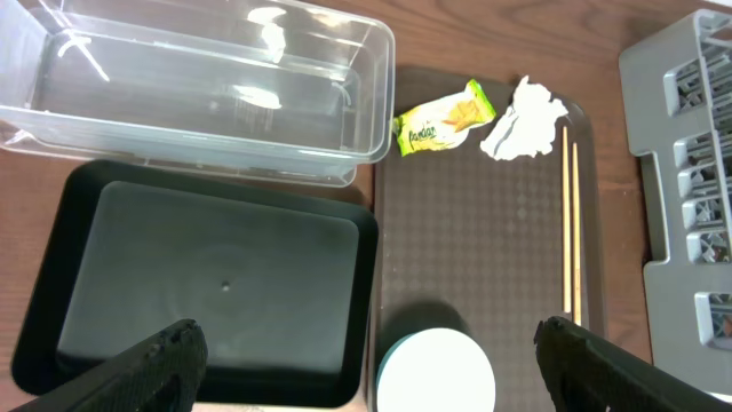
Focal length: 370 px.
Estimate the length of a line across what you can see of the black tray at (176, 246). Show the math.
Physical size ≈ 27.7 cm
Opposite edges: (41, 274), (367, 315)
Size in the image = sqrt((367 - 41)^2 + (315 - 274)^2) = 329 px
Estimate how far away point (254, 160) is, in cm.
34.3
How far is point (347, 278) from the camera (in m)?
0.386
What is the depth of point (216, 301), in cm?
34.9
